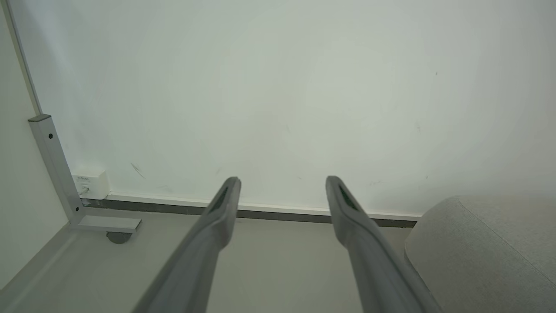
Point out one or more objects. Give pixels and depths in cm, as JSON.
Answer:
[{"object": "seat", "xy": [481, 252], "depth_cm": 42.7}]

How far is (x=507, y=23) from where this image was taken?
0.53 meters

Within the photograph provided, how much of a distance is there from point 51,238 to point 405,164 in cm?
107.2

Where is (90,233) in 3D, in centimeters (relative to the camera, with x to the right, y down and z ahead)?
(-58.4, 21.1, 63.1)

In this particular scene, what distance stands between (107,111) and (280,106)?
0.49 meters

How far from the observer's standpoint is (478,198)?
51.8cm

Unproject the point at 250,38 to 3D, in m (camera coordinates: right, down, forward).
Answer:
(-0.069, -0.320, 0.523)

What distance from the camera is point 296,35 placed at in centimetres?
52.7

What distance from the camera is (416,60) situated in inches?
22.47

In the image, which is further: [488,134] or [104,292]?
[488,134]

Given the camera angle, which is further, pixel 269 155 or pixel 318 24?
pixel 269 155

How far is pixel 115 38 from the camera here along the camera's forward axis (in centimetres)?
49.9

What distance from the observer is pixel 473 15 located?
1.702 ft

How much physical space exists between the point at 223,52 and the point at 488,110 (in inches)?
33.11

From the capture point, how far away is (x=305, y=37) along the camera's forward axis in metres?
0.53

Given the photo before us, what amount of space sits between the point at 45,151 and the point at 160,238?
0.37m

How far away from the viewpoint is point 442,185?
0.80 metres
